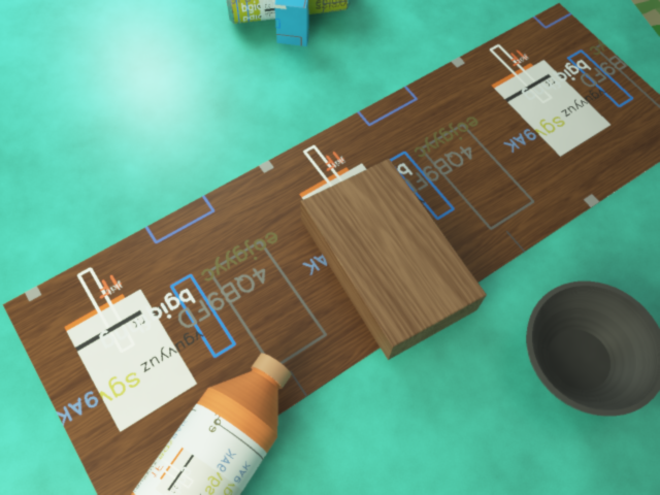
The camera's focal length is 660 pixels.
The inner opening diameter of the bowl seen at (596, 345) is 10.5 centimeters.
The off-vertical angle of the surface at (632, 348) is 38 deg.
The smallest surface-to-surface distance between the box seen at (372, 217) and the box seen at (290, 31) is 18.7 centimeters.
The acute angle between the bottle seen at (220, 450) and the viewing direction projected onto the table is 29 deg.
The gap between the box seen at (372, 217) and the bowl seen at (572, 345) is 3.9 centimeters.
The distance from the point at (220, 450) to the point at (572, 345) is 31.5 centimeters.
